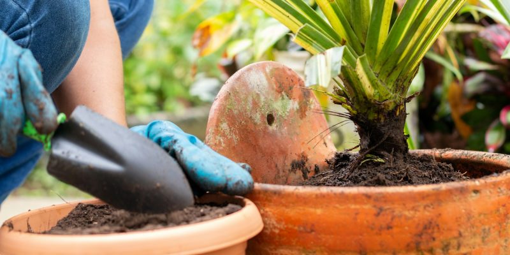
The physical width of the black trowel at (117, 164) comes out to 0.07 m.
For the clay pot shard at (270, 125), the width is 0.16 m.
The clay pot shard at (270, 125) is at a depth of 0.98 m.
